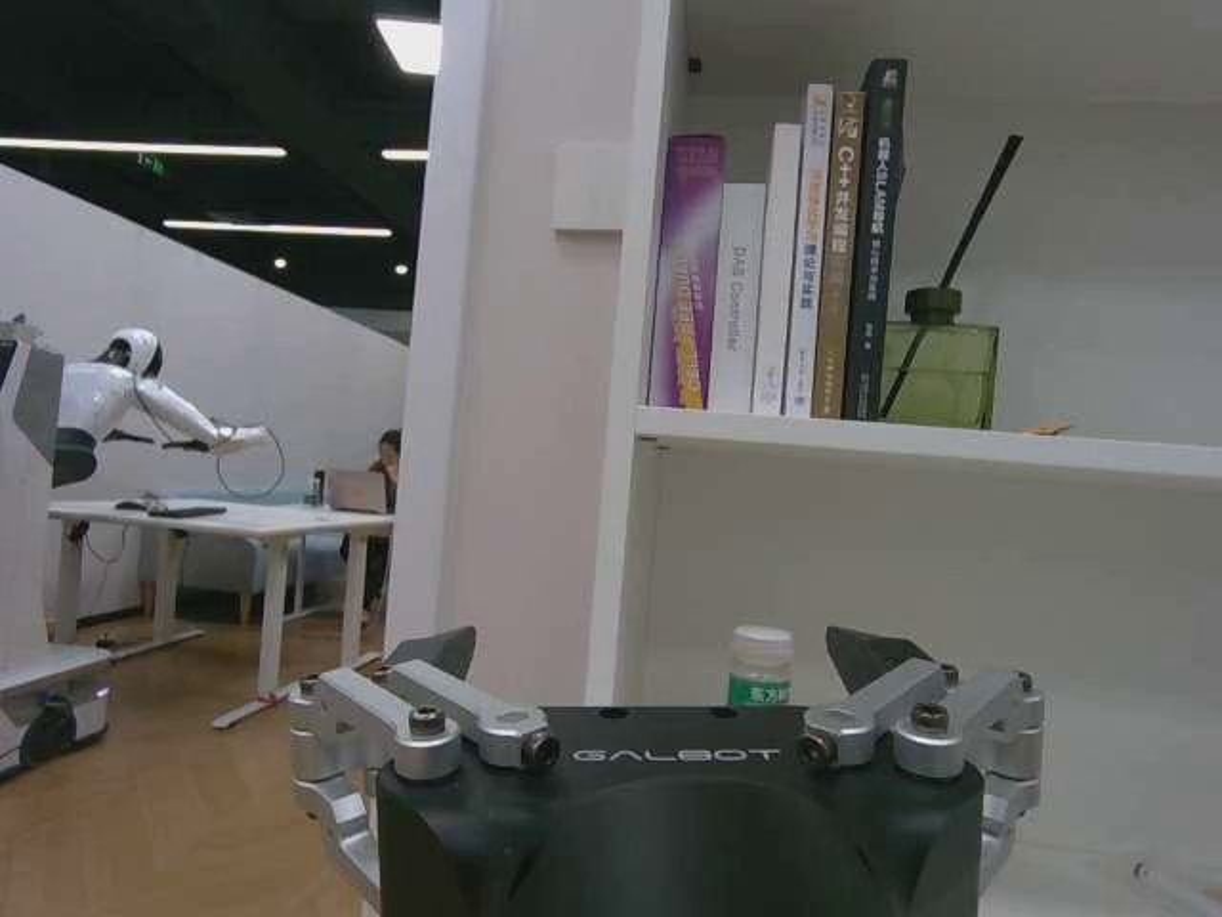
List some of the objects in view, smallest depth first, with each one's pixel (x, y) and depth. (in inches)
- white capped bottle: [760, 673]; 19.2 in
- black book: [884, 85]; 20.2 in
- brown book: [842, 186]; 20.4 in
- white book: [820, 98]; 20.5 in
- white book: [781, 207]; 20.6 in
- white book: [741, 234]; 20.9 in
- purple book: [694, 182]; 21.2 in
- green glass bottle: [938, 371]; 22.3 in
- white humanoid robot: [98, 394]; 97.3 in
- white desk: [275, 528]; 111.0 in
- laptop: [346, 490]; 160.6 in

